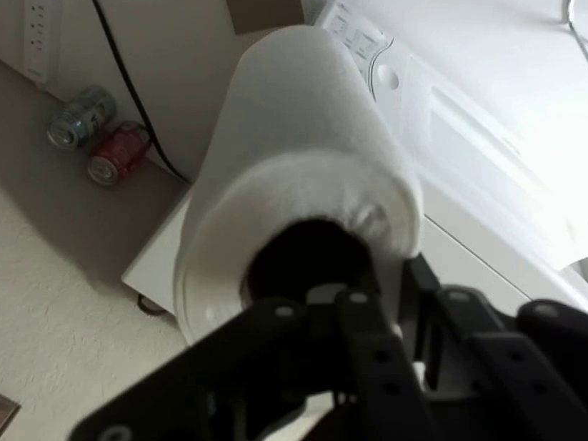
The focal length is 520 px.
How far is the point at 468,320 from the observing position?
11.8 cm

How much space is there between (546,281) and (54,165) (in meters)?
0.711

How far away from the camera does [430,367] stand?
0.436 feet

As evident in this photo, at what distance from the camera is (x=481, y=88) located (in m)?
0.742

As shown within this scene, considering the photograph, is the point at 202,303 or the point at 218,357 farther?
the point at 202,303

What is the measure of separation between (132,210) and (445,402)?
0.818 m

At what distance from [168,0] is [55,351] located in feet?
1.692

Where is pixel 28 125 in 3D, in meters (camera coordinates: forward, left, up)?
(0.838, 0.430, 0.154)

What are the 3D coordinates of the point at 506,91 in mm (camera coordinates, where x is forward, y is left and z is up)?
(738, -295, 179)

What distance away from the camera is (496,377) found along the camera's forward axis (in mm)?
93

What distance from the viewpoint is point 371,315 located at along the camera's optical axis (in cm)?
12.0

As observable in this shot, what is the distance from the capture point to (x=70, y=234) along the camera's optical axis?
30.02 inches

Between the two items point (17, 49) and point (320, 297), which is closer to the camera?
point (320, 297)

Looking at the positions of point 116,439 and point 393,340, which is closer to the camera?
point 116,439

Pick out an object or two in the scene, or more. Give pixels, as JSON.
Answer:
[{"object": "roll", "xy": [291, 97]}]

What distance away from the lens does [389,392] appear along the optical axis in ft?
0.289

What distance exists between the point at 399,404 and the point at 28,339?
660 millimetres

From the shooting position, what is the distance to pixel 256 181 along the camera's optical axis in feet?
0.485
